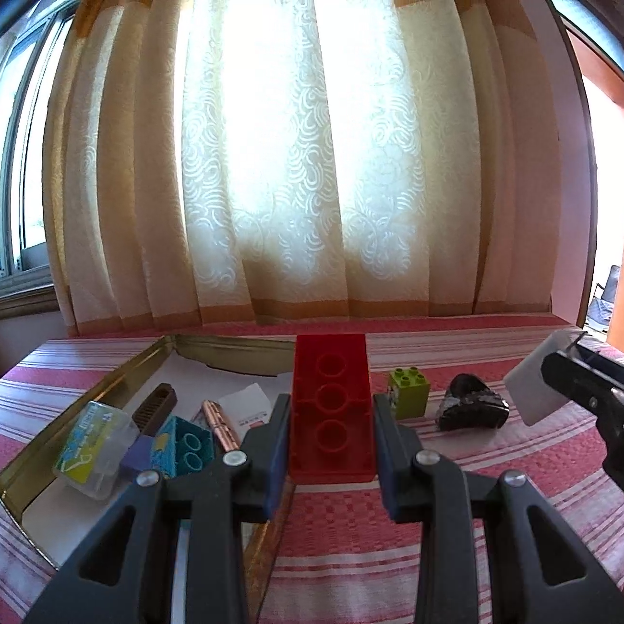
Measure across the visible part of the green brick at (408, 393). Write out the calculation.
Real size ≈ 4.9 cm
Edge pixels: (408, 367), (408, 418)
Size in the image = 418 - 367 = 51 px
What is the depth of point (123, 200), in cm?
35.2
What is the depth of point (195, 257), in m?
0.411
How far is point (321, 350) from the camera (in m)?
0.125
